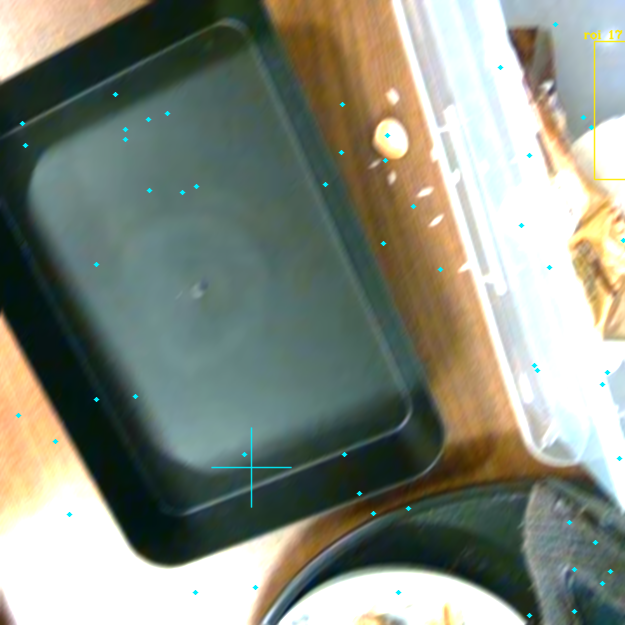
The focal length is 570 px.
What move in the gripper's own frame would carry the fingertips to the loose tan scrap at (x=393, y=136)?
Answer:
right 73 mm, up 25 mm and forward 243 mm
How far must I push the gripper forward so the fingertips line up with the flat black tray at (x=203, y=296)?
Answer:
226 mm
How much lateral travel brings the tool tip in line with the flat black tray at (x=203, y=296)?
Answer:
left 30 mm
